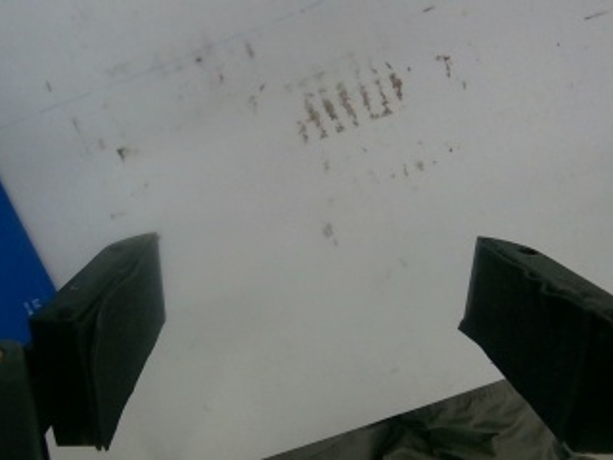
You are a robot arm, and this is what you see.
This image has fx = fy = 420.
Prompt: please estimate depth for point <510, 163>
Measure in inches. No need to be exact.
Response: approx. 11 in

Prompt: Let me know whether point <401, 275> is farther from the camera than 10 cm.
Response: yes

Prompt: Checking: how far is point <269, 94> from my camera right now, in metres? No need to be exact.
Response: approx. 0.26 m

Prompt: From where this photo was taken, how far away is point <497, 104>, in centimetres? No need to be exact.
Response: approx. 28 cm

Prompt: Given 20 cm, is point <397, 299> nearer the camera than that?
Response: no

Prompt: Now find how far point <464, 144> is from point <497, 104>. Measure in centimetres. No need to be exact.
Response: approx. 3 cm

